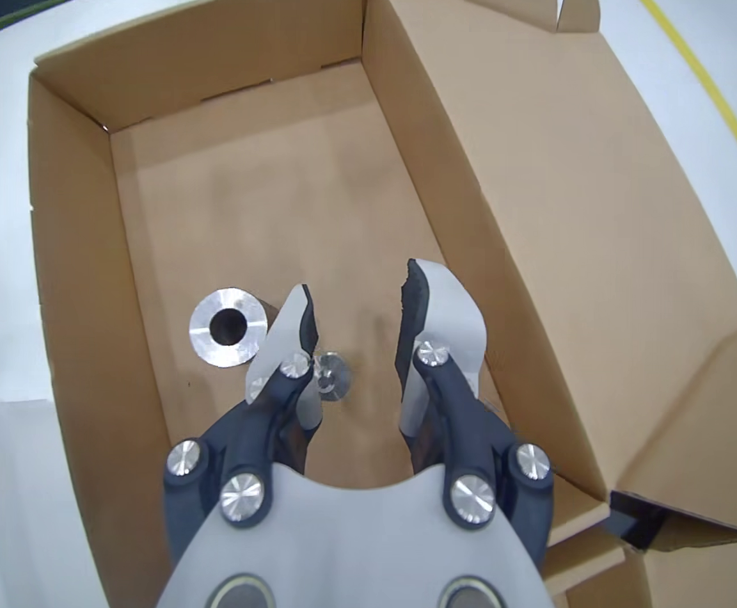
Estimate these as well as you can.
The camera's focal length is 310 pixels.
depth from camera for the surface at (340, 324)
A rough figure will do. 20 cm
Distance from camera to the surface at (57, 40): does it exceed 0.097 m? Yes
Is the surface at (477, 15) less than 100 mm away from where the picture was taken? No
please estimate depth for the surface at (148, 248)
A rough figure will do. 21 cm
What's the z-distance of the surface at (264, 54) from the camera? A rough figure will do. 20 cm
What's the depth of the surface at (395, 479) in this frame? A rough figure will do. 18 cm
